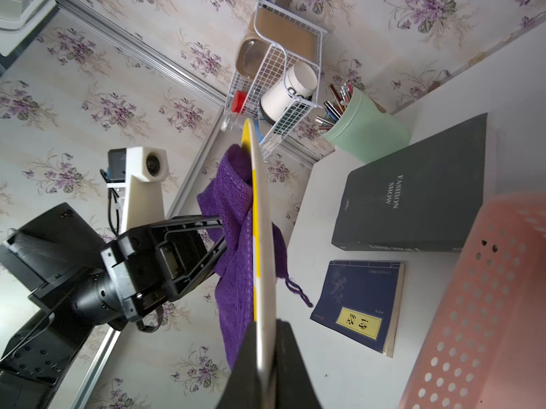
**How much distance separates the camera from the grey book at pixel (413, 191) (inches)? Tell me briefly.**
The grey book at pixel (413, 191) sits about 14.9 inches away.

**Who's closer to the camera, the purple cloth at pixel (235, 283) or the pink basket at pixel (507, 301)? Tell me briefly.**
The purple cloth is the nearer one.

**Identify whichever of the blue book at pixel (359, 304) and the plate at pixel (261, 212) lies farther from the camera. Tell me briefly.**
The more distant is the blue book.

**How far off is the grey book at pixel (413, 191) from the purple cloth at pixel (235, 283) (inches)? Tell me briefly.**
That's roughly 12.8 inches.

